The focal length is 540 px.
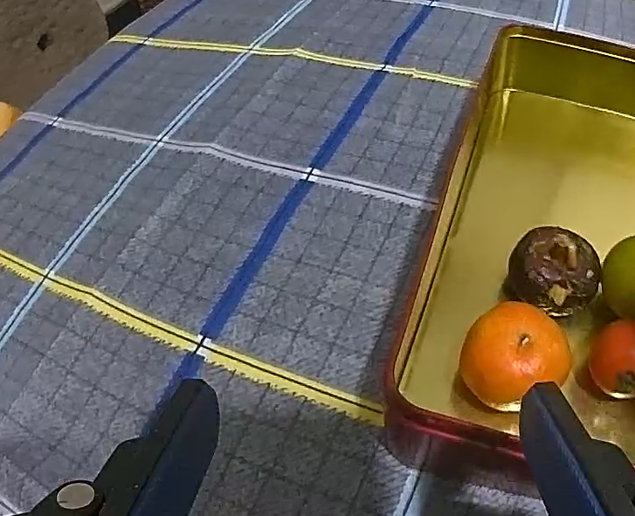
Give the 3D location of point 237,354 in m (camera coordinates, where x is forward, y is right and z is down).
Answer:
(0.220, -0.034, 0.040)

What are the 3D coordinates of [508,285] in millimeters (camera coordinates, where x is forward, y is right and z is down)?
(222, 83, 12)

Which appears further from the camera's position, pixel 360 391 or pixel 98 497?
pixel 360 391

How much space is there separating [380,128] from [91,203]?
0.564 ft

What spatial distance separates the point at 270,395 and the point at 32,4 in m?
1.517

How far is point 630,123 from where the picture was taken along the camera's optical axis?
0.914 feet

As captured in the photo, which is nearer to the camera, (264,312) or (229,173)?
(264,312)

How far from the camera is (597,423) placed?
0.177 metres

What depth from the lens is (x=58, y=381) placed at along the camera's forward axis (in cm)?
21.9

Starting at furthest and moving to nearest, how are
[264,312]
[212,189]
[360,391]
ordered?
[212,189], [264,312], [360,391]

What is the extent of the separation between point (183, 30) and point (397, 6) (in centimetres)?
17.7

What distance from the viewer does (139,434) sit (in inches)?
7.90

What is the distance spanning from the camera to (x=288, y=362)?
214mm

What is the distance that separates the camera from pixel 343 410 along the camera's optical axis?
0.199 meters

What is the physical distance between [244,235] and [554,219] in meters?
0.151

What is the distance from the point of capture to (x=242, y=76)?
350 millimetres

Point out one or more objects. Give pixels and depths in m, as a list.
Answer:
- round grey stone disc (37, 44): 1.310 m
- blue checked tablecloth (208, 197): 0.278 m

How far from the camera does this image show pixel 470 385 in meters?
0.180
